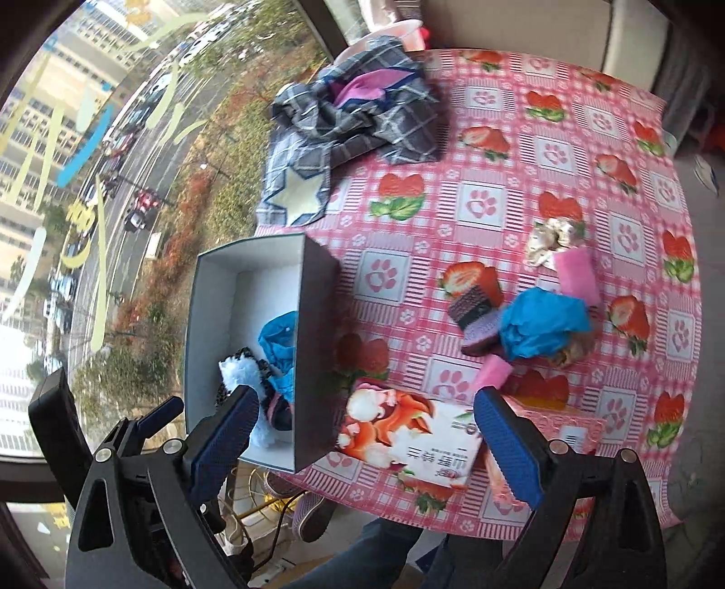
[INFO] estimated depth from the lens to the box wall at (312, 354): 13 in.
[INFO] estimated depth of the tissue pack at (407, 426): 10 in.
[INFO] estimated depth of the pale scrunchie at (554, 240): 11 in.
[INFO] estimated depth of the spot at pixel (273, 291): 17 in.
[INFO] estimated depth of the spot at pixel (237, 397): 4 in.
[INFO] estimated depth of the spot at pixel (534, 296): 10 in.
